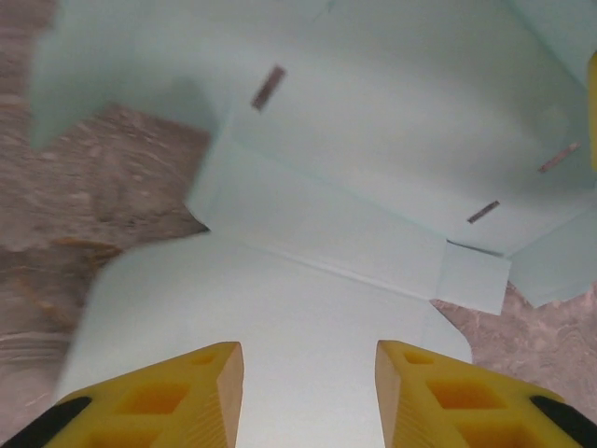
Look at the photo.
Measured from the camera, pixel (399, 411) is 7 cm away.
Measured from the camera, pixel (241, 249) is 17 cm away.
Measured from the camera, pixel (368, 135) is 17 cm away.
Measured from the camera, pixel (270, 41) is 14 cm away.
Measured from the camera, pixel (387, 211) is 21 cm away.
